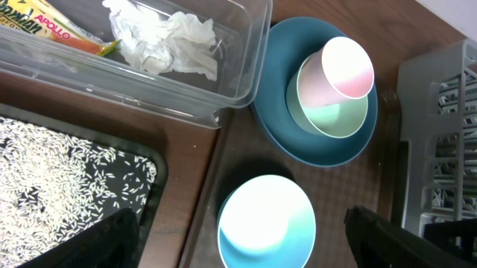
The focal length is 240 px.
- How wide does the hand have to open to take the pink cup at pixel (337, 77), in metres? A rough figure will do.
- 0.09 m
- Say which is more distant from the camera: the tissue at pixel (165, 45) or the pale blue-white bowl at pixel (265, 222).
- The pale blue-white bowl
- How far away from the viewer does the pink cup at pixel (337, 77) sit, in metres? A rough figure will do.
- 0.31 m
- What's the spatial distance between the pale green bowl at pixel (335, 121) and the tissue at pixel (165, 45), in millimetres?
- 247 mm
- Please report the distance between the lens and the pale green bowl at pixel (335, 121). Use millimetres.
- 347 mm
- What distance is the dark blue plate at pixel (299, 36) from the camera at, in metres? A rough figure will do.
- 0.34 m
